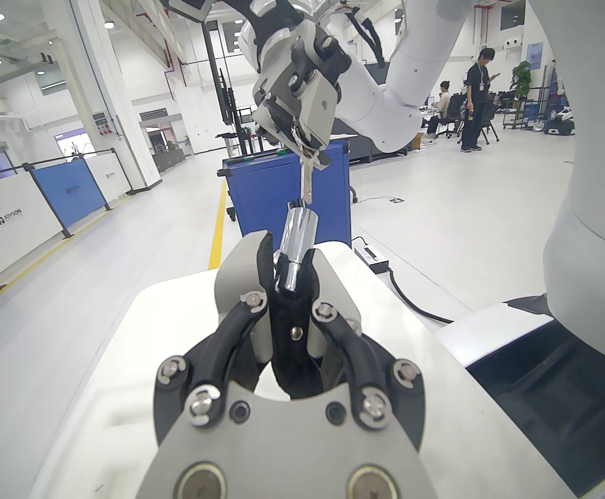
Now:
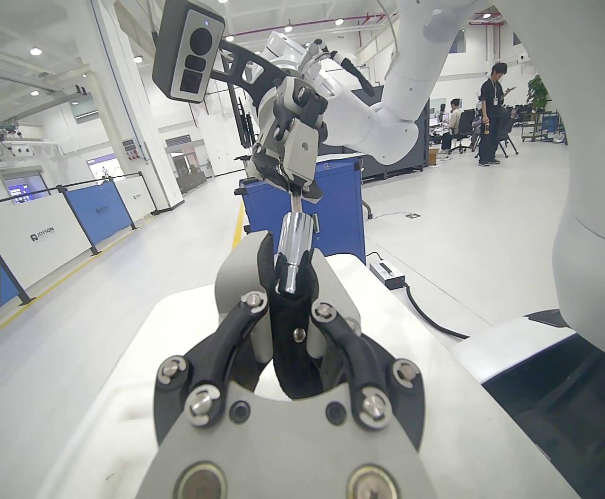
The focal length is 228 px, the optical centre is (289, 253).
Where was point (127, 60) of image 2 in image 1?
[98, 26]
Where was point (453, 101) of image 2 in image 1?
[442, 83]
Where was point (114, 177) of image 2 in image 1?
[85, 154]
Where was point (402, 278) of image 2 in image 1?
[386, 262]
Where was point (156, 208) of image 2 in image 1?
[131, 187]
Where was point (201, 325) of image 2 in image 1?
[187, 318]
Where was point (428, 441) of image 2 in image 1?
[426, 439]
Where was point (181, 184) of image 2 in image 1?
[158, 162]
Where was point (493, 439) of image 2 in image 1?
[487, 432]
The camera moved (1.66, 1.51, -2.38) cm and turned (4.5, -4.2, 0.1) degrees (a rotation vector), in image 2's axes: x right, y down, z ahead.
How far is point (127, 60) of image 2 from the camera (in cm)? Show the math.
Same point in image 1: (98, 26)
Lens distortion: too large to triangulate
Estimated depth ~ 422.2 cm
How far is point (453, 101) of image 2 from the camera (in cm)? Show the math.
Same point in image 1: (442, 83)
Lens distortion: too large to triangulate
Estimated depth ~ 520.5 cm
